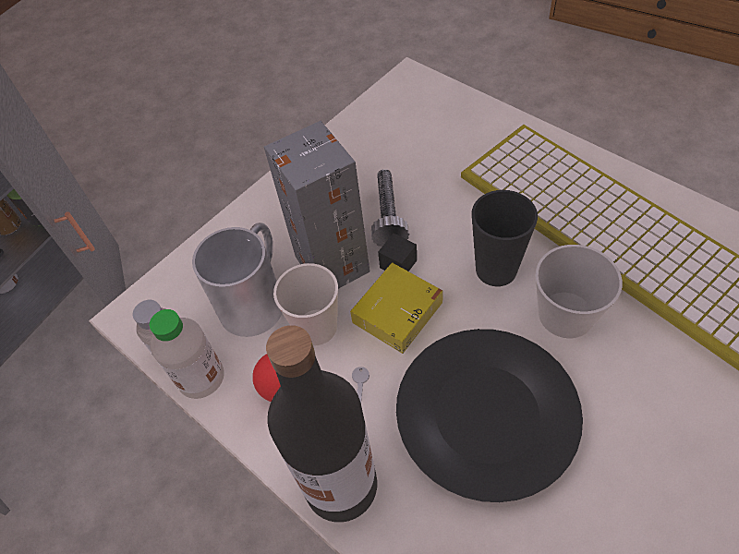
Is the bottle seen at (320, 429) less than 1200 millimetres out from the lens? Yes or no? yes
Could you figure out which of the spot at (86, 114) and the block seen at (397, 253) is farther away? Between the block seen at (397, 253) and the spot at (86, 114), the one that lies farther from the camera is the spot at (86, 114).
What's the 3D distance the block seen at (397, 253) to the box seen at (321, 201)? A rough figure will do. The real-world distance between the block seen at (397, 253) and the box seen at (321, 201) is approximately 152 millimetres.
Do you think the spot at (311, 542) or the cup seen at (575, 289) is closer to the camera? In this photo, of the spot at (311, 542) and the cup seen at (575, 289), the one closer to the camera is the cup seen at (575, 289).
